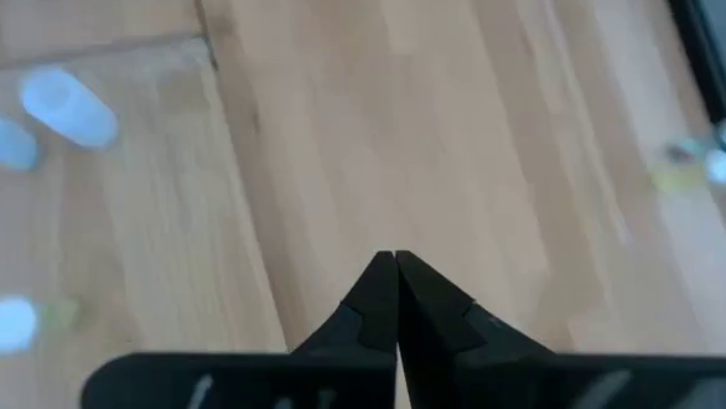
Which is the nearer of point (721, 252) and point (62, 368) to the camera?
point (62, 368)

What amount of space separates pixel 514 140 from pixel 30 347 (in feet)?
1.399

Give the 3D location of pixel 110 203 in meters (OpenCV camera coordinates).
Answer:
(-0.177, 0.000, 0.274)

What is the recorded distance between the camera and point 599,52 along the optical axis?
0.444m

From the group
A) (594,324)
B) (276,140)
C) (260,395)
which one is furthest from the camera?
(594,324)

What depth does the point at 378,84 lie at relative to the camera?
382 mm

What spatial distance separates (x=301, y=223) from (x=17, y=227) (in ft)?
0.652

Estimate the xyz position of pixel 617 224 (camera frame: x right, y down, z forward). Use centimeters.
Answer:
(25.8, 2.1, 41.4)

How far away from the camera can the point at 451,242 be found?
373 millimetres

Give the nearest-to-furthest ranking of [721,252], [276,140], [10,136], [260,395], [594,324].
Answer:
[260,395] → [10,136] → [276,140] → [594,324] → [721,252]

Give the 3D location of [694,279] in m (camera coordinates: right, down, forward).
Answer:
(0.341, 0.077, 0.423)

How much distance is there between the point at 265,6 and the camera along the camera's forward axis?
370 millimetres

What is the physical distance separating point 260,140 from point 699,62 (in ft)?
1.585

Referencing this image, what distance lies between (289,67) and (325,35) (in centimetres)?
4.8

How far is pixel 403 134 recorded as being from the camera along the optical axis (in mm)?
379

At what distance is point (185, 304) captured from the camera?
0.900 ft

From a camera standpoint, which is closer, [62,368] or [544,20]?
[62,368]

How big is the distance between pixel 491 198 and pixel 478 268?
67 millimetres

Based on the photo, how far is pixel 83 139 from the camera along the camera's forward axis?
262mm

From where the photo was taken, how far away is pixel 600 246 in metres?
0.406

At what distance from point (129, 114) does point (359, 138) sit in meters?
0.187

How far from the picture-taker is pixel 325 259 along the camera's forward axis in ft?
1.132
